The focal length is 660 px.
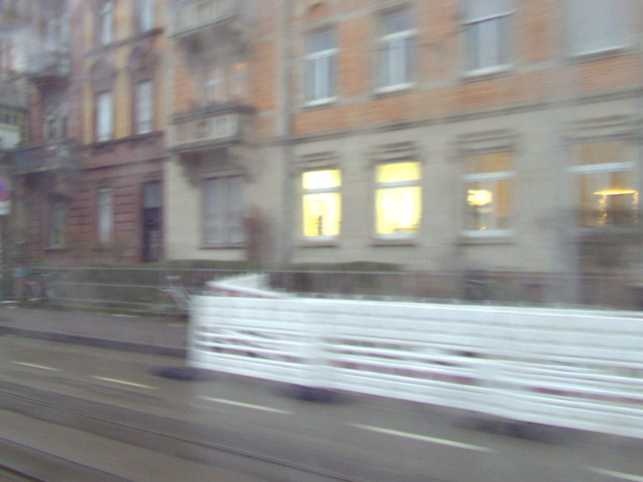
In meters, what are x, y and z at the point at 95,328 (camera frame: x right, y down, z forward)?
(-4.76, 1.79, 13.31)

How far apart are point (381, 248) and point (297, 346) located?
36.9ft

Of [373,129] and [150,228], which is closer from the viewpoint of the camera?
[373,129]

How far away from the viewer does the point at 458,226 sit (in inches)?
688

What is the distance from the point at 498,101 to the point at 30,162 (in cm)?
2035

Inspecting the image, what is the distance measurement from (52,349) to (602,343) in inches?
341

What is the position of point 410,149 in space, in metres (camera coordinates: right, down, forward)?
(2.33, -2.37, 18.26)

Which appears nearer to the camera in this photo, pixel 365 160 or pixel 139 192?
pixel 365 160

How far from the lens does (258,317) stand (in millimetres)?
8062

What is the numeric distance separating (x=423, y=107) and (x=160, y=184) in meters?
11.4

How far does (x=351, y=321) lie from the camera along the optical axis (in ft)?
23.9

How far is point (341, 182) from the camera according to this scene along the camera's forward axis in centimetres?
2254

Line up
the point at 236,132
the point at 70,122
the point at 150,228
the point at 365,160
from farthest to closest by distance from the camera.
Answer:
the point at 70,122
the point at 150,228
the point at 236,132
the point at 365,160

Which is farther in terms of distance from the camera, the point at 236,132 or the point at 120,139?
the point at 120,139

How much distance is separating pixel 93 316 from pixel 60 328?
6.01 ft

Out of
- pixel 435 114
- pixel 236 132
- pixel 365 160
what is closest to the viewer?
pixel 435 114

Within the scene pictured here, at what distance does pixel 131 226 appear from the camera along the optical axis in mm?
24274

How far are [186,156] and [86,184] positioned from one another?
6.34m

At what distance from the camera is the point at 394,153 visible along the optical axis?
730 inches

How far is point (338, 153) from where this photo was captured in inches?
765

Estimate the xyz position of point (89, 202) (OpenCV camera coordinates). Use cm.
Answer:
(-941, -155, 2568)

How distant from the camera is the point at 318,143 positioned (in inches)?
782

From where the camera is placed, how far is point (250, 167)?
68.1 feet
